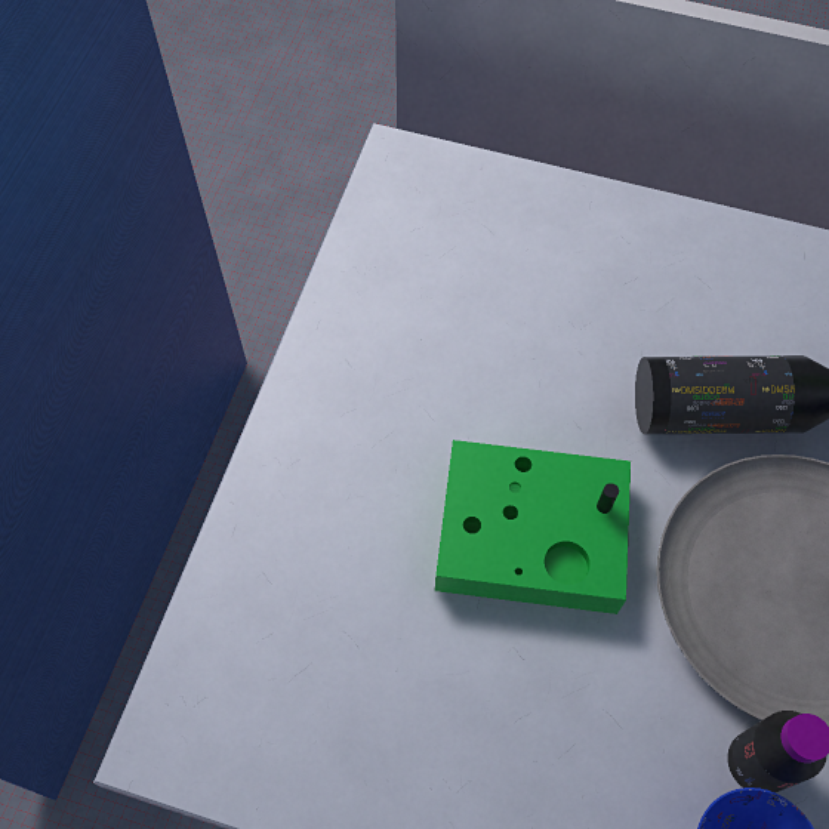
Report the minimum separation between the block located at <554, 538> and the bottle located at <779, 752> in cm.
12.7
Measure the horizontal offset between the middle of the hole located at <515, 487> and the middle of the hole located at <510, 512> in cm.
2.2
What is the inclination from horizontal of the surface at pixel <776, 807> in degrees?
65
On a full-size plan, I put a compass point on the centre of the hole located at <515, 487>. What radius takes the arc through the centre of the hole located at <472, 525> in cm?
4.9
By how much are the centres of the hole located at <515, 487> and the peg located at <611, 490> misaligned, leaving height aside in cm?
7.4
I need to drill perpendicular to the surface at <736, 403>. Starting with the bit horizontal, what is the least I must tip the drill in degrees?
49
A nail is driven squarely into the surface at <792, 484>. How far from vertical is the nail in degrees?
14
